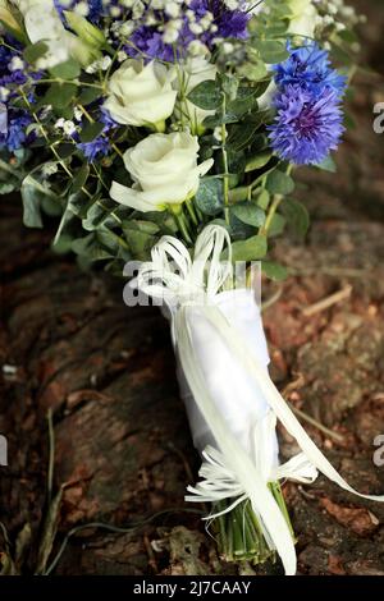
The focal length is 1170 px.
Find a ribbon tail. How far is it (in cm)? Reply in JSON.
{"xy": [233, 445], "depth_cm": 74.4}
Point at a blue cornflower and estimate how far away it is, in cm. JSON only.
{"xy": [306, 124], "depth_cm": 72.9}
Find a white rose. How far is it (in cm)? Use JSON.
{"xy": [161, 171], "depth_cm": 70.4}
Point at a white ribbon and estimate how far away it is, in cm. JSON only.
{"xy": [261, 459], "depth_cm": 76.4}
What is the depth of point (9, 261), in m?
1.00
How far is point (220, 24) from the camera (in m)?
0.71
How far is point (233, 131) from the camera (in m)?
0.76
